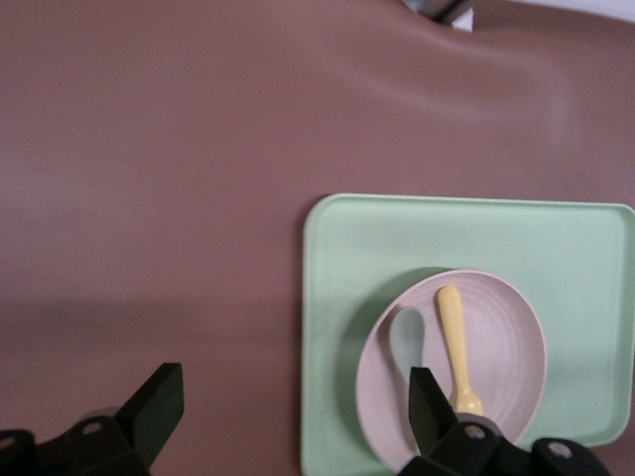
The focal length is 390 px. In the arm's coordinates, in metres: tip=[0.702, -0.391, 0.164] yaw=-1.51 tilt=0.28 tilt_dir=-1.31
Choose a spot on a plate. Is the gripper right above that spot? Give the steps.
Plate: at (506, 337)
Going straight down, the gripper lands at: (256, 312)
Error right in the picture ≈ 0.240 m
Error up in the picture ≈ -0.041 m
Picture right, in the arm's axes = (cos(yaw), sin(yaw)) = (cos(-1.51), sin(-1.51)) = (0.061, -0.998)
Picture up, in the arm's axes = (-sin(yaw), cos(yaw)) = (0.998, 0.061)
Move = error right × picture right + error up × picture up = 0.240 × (0.061, -0.998) + (-0.041) × (0.998, 0.061) = (-0.026, -0.242) m
Goal = tip + move = (0.702, -0.391) + (-0.026, -0.242) = (0.676, -0.633) m
Length of the move = √((-0.026)² + (-0.242)²) = 0.243 m
Lined up (within 0.02 m)? 0.243 ≥ 0.02, so no
